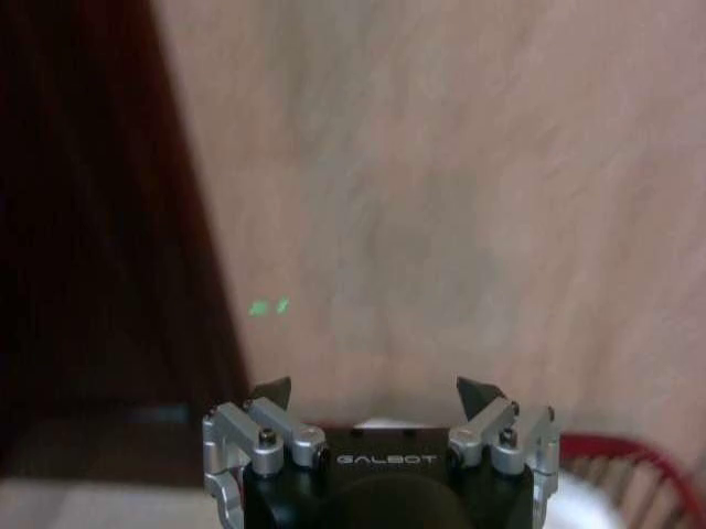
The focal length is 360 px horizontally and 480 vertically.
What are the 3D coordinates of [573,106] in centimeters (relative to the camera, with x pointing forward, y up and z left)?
(29.0, 9.9, -17.6)

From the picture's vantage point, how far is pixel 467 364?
420 mm

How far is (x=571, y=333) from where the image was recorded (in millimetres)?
377

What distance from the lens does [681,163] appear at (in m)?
0.291

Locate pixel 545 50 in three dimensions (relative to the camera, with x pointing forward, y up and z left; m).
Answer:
(0.278, 0.128, -0.147)

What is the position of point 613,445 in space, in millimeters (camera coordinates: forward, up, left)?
(355, -133, -257)

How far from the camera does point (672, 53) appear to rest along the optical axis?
26.2cm

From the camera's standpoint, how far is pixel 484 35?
0.921ft

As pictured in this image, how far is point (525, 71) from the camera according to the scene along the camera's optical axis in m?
0.286

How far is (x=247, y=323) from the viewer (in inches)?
16.85

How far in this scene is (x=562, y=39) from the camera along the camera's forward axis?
0.273 metres

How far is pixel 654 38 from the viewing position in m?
0.260
